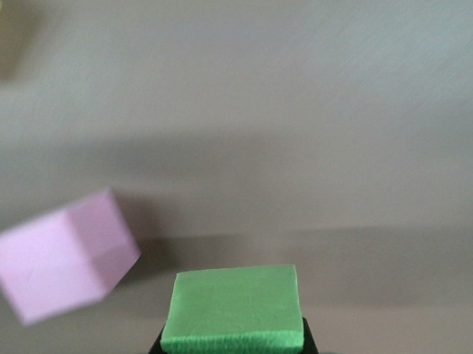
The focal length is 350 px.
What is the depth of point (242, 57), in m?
0.228
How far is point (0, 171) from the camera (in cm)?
25.9
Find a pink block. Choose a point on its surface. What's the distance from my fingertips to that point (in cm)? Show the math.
Where the fingertips would meet: at (238, 332), depth: about 16.4 cm
Pink block: at (54, 264), depth: about 20.3 cm
Ahead = object depth - fingertip depth = 20.3 - 16.4 = 3.9 cm
Right of the fingertips: about -11.0 cm
Down from the fingertips: about -2.5 cm
Straight-line distance = sqrt(ahead^2 + right^2 + down^2) = sqrt(3.9^2 + (-11.0)^2 + (-2.5)^2) = 11.9 cm
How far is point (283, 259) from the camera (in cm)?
26.6
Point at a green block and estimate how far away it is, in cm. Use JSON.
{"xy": [232, 339], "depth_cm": 12.0}
